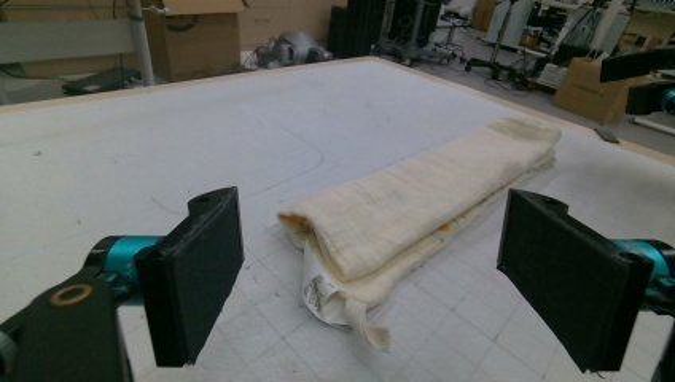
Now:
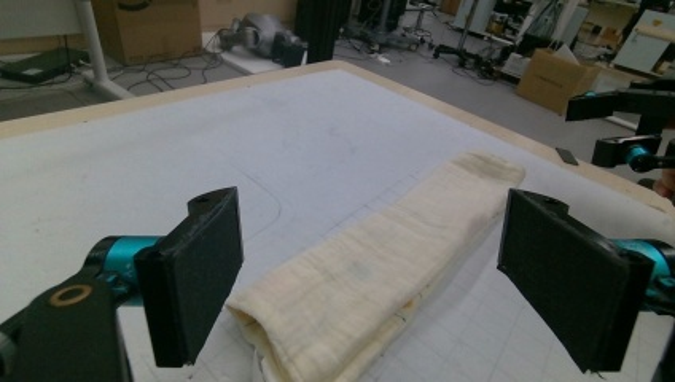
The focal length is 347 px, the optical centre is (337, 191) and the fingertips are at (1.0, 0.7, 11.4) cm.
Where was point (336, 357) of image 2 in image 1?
[379, 257]
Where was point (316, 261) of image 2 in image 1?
[358, 188]
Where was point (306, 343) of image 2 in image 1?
[351, 242]
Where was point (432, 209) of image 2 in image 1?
[467, 157]
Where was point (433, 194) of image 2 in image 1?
[468, 148]
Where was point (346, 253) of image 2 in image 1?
[386, 185]
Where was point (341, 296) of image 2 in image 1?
[382, 214]
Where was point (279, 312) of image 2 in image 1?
[326, 215]
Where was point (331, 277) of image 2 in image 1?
[373, 200]
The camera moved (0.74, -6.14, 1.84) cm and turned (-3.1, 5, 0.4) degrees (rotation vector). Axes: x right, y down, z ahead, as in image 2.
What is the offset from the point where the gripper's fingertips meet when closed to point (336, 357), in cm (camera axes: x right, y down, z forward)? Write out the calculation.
Match in image 1: (379, 257)
Lens distortion: small
Corrected for the turn = (379, 257) rotated by (3.1, -5, -0.4) degrees = (349, 237)
Disparity in y = 237 - 357 = -120 px
Pixels from centre = 237 - 191 = 46 px
Depth = (focal length * move down - pixels from centre * move ahead) / disparity = (347 * (-6.14) - 46 * 1.84) / (-120) = (-2130.58 - 84.64) / (-120) = -2215.22 / (-120) = 18.5 cm
Right of the camera = (x - centre x) * depth / focal length = (336 - 337) * 18.5 / 347 = -0.1 cm
Down from the camera = (y - centre y) * depth / focal length = (357 - 191) * 18.5 / 347 = 8.9 cm
Offset = (right, down, depth) - fingertips = (-0.1, 8.9, 18.5) - (1.0, 0.7, 11.4) = (-1.1, 8.2, 7.1) cm
Between the fingers? no
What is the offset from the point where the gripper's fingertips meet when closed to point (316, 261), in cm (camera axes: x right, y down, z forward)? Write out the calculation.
Match in image 1: (358, 188)
Lens distortion: small
Corrected for the turn = (358, 188) rotated by (3.1, -5, -0.4) degrees = (328, 169)
Disparity in y = 169 - 261 = -92 px
Pixels from centre = 169 - 191 = -22 px
Depth = (focal length * move down - pixels from centre * move ahead) / disparity = (347 * (-6.14) - (-22) * 1.84) / (-92) = (-2130.58 - (-40.48)) / (-92) = -2090.1 / (-92) = 22.7 cm
Right of the camera = (x - centre x) * depth / focal length = (316 - 337) * 22.7 / 347 = -1.4 cm
Down from the camera = (y - centre y) * depth / focal length = (261 - 191) * 22.7 / 347 = 4.6 cm
Offset = (right, down, depth) - fingertips = (-1.4, 4.6, 22.7) - (1.0, 0.7, 11.4) = (-2.4, 3.9, 11.3) cm
Between the fingers? no
